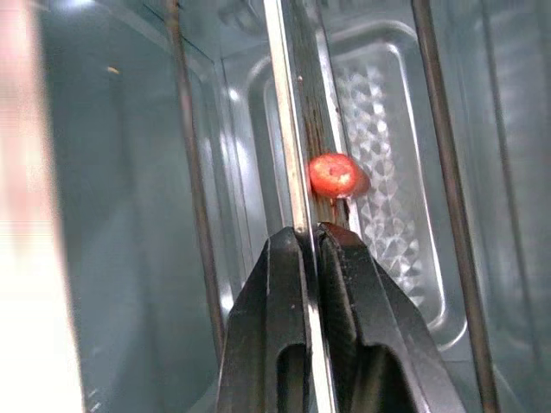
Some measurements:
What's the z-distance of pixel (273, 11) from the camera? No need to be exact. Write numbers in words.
nine centimetres
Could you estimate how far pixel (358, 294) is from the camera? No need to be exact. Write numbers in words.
six centimetres
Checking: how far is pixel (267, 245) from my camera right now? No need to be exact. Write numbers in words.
eight centimetres
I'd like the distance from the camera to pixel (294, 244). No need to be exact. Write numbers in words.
eight centimetres
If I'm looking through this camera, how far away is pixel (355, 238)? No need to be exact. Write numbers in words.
eight centimetres
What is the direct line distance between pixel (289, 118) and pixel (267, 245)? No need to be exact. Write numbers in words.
four centimetres
